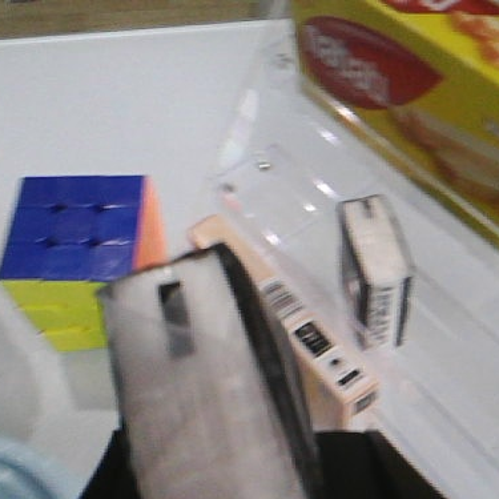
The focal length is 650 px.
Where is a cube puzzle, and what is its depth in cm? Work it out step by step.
Location: (83, 232)
Endpoints: (81, 176), (81, 349)
Span in the image = 349 - 176 = 173 px
Real span ≈ 12.2 cm
Distance from the camera = focal length * real span / span in the image = 650 * 12.2 / 173 = 45.8 cm
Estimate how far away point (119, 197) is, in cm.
43.1
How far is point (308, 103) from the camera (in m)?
0.382
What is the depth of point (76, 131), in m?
0.596
